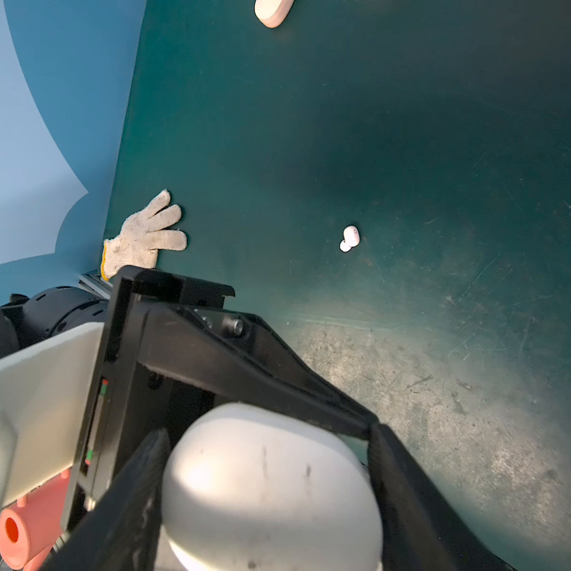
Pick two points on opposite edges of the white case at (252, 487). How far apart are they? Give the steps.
Actual size: about 5.4 cm
Edge pixels: (162, 487), (370, 487)
Size in pixels = 370 - 162 = 208 px
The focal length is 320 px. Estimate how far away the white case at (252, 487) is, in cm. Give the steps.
Distance = focal length * actual size / size in pixels = 320 * 5.4 / 208 = 8.3 cm
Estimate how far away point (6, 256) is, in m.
0.57
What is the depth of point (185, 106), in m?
0.52
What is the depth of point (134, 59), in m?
0.59
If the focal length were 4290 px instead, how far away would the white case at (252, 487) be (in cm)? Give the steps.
Distance = focal length * actual size / size in pixels = 4290 * 5.4 / 208 = 111.4 cm
